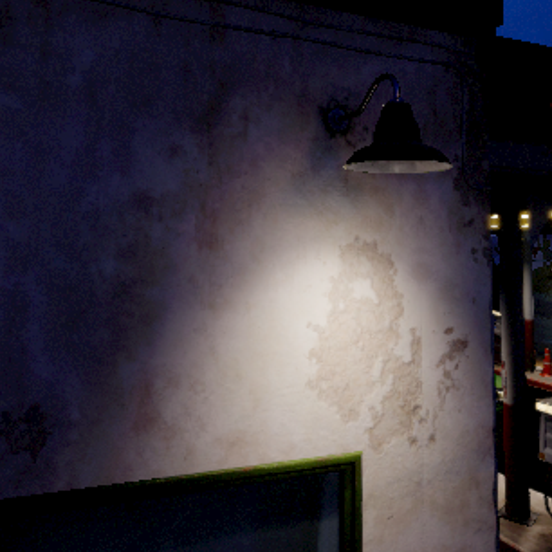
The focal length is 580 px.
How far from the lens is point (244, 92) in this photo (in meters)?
2.70

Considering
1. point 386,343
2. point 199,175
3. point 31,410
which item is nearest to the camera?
point 31,410

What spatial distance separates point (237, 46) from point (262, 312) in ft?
4.26

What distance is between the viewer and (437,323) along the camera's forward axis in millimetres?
3275

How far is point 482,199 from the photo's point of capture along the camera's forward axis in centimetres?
337

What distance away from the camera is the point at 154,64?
8.22 feet

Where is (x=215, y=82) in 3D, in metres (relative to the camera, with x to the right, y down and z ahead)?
(-0.29, -0.93, 2.64)

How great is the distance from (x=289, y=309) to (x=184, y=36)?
1401mm

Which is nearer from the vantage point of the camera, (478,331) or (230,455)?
(230,455)

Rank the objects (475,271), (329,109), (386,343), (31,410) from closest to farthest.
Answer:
(31,410) → (329,109) → (386,343) → (475,271)

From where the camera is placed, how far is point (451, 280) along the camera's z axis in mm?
3304

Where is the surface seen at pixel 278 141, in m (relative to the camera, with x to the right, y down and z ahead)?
(0.01, -0.68, 2.80)

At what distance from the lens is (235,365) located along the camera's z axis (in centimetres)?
278

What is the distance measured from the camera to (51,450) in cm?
246

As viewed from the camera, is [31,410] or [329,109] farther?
[329,109]

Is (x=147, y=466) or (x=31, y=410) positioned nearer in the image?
(x=31, y=410)

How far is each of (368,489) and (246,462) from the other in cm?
70

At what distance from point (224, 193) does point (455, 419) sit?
1.78 metres

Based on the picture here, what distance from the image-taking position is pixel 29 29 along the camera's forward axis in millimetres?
2268

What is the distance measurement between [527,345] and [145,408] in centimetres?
1623

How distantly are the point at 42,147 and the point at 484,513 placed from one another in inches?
117

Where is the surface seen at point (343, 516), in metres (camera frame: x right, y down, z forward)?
(0.32, 1.14, 3.10)

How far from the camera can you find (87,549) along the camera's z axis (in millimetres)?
2612
